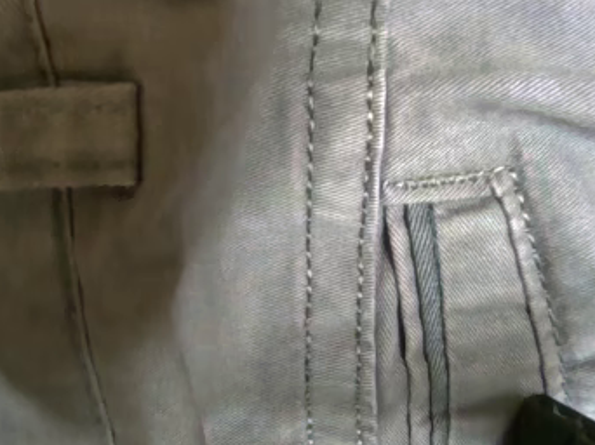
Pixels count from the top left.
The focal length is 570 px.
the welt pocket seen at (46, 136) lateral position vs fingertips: left: 1.1 inches
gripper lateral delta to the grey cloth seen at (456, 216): right: 1.3 inches
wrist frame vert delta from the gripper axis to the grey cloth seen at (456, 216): up: 1.4 inches
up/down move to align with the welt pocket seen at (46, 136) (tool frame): up: 1.8 inches
